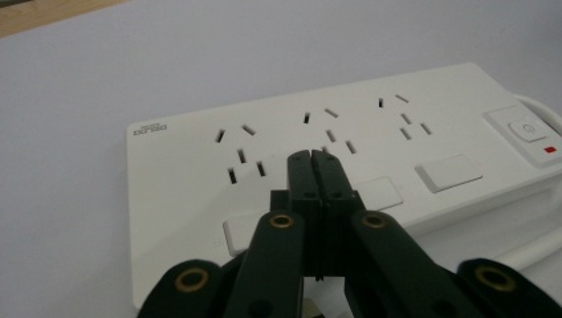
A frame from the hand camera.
Of the point at [362, 206] and the point at [4, 106], nearest the camera position is the point at [362, 206].
The picture puts the point at [93, 305] at a depth of 11.1 centimetres.
The distance from the point at [93, 305] to the point at [485, 227] is 18.0 centimetres.
The distance from the camera to the point at [239, 19] is 24.6 centimetres.
